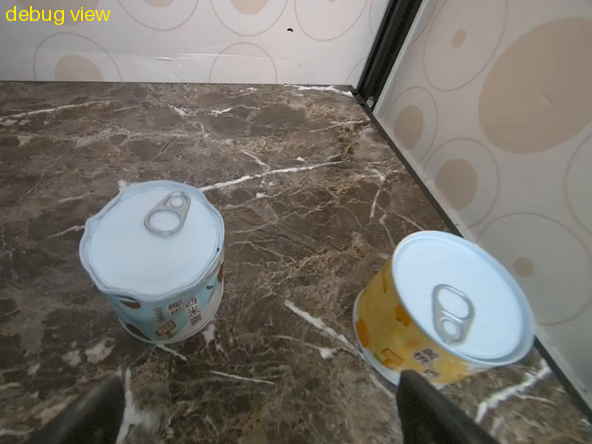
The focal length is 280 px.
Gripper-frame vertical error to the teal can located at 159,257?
Up 6 mm
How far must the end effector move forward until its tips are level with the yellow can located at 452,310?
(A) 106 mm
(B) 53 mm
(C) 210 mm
(B) 53 mm
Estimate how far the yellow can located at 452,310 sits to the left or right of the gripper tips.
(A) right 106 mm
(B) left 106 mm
(A) right 106 mm
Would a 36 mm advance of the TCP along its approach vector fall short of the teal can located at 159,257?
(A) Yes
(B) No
(A) Yes
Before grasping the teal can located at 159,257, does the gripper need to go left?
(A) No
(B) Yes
(B) Yes
